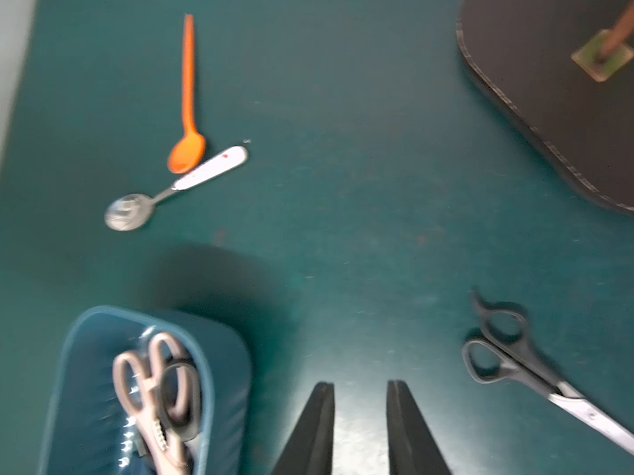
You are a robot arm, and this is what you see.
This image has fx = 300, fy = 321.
1. Report the depth value at the spot at pixel <0, 3>. A rough figure will do. Tell me briefly.
I'd say 18 inches.
2. Next, the distance between the spot at pixel <149, 442> and the spot at pixel <538, 317>. A rough figure will do. Tell me briefly.
My estimate is 13 inches.
3. Compute the depth of the spot at pixel <506, 130> in camera coordinates. A rough figure will do. Tell me briefly.
Estimated at 9 inches.
4. The spot at pixel <0, 3> from the spot at pixel <506, 130>, distance? A rough figure will do. Tell me briefly.
It's about 27 inches.
5. Estimate the camera's range to the spot at pixel <374, 211>. A rough figure will do. Tell me briefly.
10 inches, roughly.
6. From where this photo was taken, how far away is the spot at pixel <538, 317>? A rough figure will do. Tell me briefly.
About 8 inches.
7. For this image, determine the depth of the spot at pixel <274, 73>. A rough figure will do. Tell me briefly.
Maybe 12 inches.
